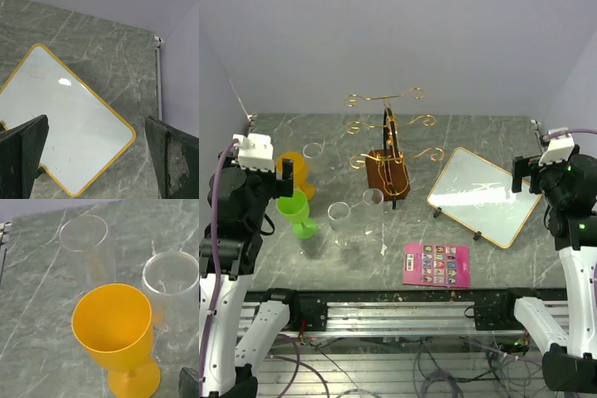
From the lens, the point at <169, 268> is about 39 centimetres away.
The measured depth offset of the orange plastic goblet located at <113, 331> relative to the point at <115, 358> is 7 centimetres.
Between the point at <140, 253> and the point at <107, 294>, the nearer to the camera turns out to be the point at <107, 294>.
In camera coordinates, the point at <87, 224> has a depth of 40 centimetres.
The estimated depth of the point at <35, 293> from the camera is 62 centimetres.
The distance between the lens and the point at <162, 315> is 39 centimetres.
